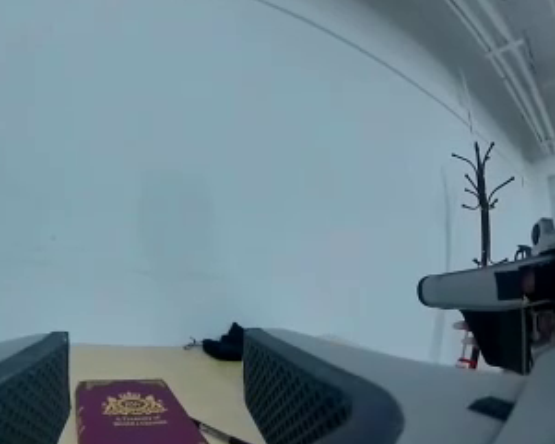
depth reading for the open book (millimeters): no open book visible
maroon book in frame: yes
